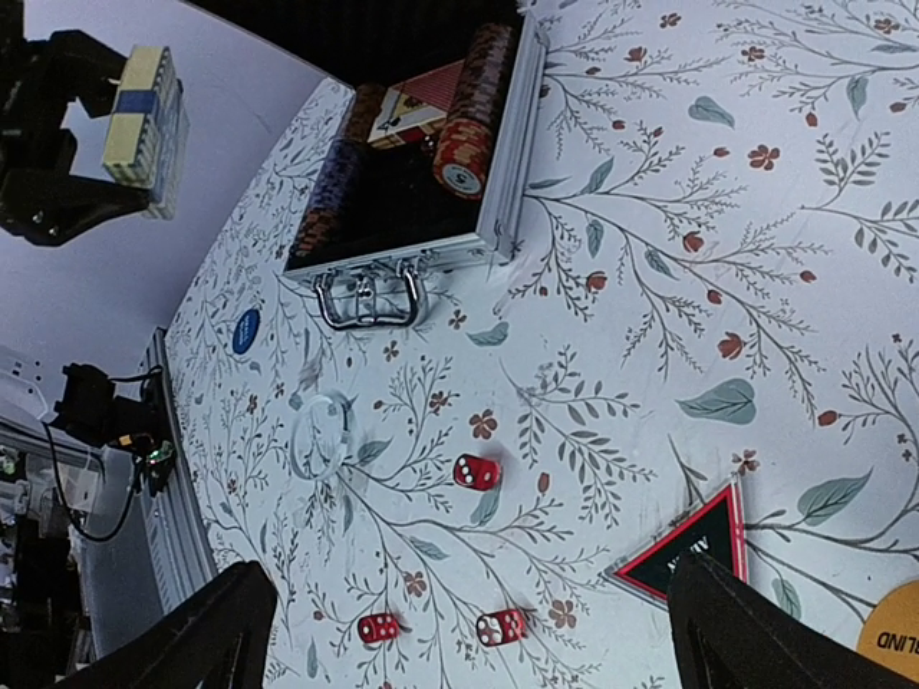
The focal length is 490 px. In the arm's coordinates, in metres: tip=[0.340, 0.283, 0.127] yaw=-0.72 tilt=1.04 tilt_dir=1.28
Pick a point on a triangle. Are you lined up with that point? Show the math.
Triangle: pixel (712, 530)
Where the gripper would land if lowered straight down: (636, 568)
Offset right in the picture ≈ 0.034 m
Offset up in the picture ≈ 0.011 m
Picture right, in the arm's axes = (cos(yaw), sin(yaw)) = (cos(-0.72), sin(-0.72)) = (0.752, -0.659)
Picture up, in the arm's axes = (-sin(yaw), cos(yaw)) = (0.659, 0.752)
Move = offset right × picture right + offset up × picture up = 0.034 × (0.752, -0.659) + 0.011 × (0.659, 0.752) = (0.033, -0.014) m
Target = tip + move = (0.340, 0.283) + (0.033, -0.014) = (0.373, 0.269) m
Distance to move = √(0.033² + (-0.014)²) = 0.036 m
Lined up (within 0.02 m)? 0.036 ≥ 0.02, so no
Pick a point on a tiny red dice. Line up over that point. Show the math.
Tiny red dice: pixel (474, 472)
Where the gripper would land if lowered straight down: (636, 568)
Offset right in the picture ≈ -0.072 m
Offset up in the picture ≈ 0.051 m
Picture right, in the arm's axes = (cos(yaw), sin(yaw)) = (cos(-0.72), sin(-0.72)) = (0.752, -0.659)
Picture up, in the arm's axes = (-sin(yaw), cos(yaw)) = (0.659, 0.752)
Move = offset right × picture right + offset up × picture up = -0.072 × (0.752, -0.659) + 0.051 × (0.659, 0.752) = (-0.021, 0.086) m
Target = tip + move = (0.340, 0.283) + (-0.021, 0.086) = (0.319, 0.369) m
Distance to move = √((-0.021)² + 0.086²) = 0.089 m
Lined up before the move (within 0.02 m)? 0.089 ≥ 0.02, so no
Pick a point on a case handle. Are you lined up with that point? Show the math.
Case handle: pixel (368, 316)
Where the gripper would land if lowered straight down: (636, 568)
Offset right in the picture ≈ -0.156 m
Offset up in the picture ≈ 0.169 m
Picture right, in the arm's axes = (cos(yaw), sin(yaw)) = (cos(-0.72), sin(-0.72)) = (0.752, -0.659)
Picture up, in the arm's axes = (-sin(yaw), cos(yaw)) = (0.659, 0.752)
Move = offset right × picture right + offset up × picture up = -0.156 × (0.752, -0.659) + 0.169 × (0.659, 0.752) = (-0.006, 0.230) m
Target = tip + move = (0.340, 0.283) + (-0.006, 0.230) = (0.334, 0.513) m
Distance to move = √((-0.006)² + 0.230²) = 0.230 m
Lined up (within 0.02 m)? 0.230 ≥ 0.02, so no
